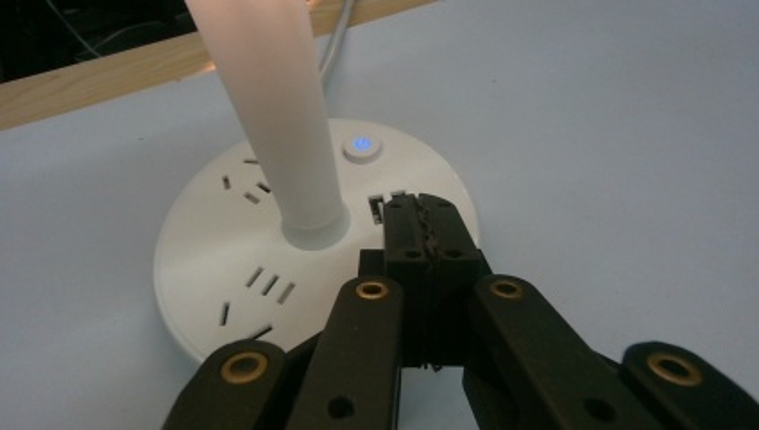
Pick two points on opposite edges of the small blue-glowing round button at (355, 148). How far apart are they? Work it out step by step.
Physical size ≈ 1.5 cm
Opposite edges: (342, 148), (380, 148)
Size in pixels = 380 − 342 = 38 px
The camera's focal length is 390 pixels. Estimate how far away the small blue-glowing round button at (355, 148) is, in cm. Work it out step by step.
Distance from the camera = focal length × physical size ÷ size in pixels = 390 × 1.5 ÷ 38 = 15.4 cm
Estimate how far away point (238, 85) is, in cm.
8.5
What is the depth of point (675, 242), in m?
0.16
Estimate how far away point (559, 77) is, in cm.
23.2
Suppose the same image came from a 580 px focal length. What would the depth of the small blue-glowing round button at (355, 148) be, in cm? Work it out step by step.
Distance from the camera = focal length × physical size ÷ size in pixels = 580 × 1.5 ÷ 38 = 22.9 cm
